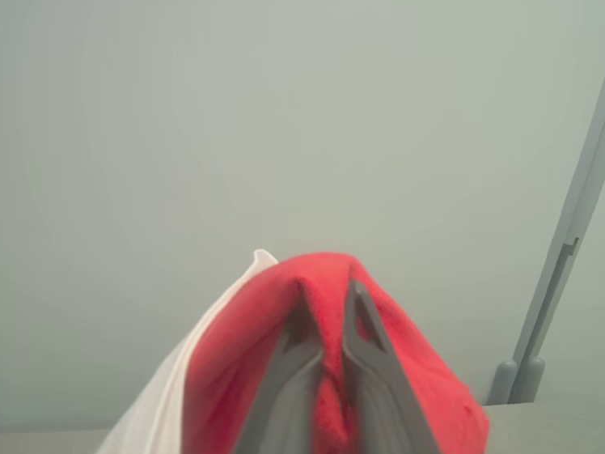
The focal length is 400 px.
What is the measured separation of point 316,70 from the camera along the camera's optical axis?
54.0 cm

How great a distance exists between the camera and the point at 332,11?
0.52 metres

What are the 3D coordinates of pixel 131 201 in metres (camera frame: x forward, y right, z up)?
(0.564, -0.230, 0.034)

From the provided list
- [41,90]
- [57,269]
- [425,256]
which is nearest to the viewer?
[41,90]

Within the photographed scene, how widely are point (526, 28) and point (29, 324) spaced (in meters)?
0.83

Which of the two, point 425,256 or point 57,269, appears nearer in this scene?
point 57,269

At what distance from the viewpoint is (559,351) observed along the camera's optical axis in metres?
0.75

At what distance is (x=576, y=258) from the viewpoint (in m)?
0.68

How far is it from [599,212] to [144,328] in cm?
79.1

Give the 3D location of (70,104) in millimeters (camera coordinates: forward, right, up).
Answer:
(521, -282, 148)

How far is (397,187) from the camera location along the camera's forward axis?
601 mm

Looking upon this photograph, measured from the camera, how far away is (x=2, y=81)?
506 mm

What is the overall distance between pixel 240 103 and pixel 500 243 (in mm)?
469

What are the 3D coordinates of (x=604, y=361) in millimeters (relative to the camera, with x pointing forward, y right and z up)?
(771, 653, -288)

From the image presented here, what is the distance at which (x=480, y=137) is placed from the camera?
1.946 feet

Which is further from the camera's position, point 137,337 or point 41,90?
point 137,337

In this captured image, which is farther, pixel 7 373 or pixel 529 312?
pixel 529 312

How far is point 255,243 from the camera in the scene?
59.8 centimetres

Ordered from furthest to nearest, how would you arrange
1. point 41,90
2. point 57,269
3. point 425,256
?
point 425,256, point 57,269, point 41,90

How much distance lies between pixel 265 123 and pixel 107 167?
0.21 m

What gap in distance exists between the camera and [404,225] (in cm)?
62.1

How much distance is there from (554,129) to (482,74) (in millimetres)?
157

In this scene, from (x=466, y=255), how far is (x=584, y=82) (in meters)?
0.32
